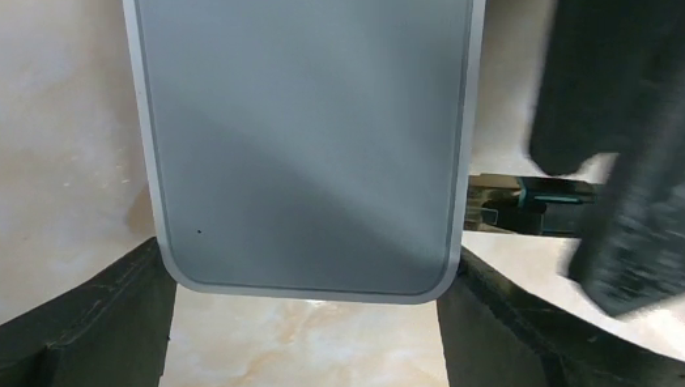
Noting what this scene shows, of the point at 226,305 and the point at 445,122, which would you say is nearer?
the point at 445,122

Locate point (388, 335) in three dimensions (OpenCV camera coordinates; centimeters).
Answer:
(1.4, 4.4, 17.7)

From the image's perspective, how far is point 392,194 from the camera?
120 millimetres

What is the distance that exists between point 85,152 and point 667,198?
0.127m

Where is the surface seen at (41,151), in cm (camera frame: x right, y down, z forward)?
(-7.8, -1.1, 14.0)

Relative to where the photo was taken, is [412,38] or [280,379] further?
[280,379]

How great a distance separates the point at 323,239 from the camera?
4.95 inches

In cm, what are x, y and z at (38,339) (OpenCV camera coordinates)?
(-4.5, 2.2, 8.1)

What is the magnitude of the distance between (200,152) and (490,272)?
0.067 m

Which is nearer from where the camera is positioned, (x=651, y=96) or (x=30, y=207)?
(x=651, y=96)

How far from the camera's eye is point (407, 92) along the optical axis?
112mm

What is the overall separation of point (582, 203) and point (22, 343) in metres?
0.112

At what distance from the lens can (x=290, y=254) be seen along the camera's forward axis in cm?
12.8

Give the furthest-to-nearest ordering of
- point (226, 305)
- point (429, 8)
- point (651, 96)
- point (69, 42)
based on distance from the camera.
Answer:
point (226, 305) → point (69, 42) → point (429, 8) → point (651, 96)

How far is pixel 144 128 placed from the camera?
0.387 feet

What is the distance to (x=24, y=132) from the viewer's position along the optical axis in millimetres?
137

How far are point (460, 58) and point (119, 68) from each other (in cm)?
8.2

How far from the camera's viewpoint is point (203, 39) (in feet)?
0.360

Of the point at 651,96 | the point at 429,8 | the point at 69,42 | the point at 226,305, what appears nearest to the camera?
the point at 651,96

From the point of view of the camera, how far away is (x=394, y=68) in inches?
4.33

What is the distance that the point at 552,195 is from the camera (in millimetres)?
127

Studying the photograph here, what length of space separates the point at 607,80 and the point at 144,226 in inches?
4.63

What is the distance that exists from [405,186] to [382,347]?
0.077m
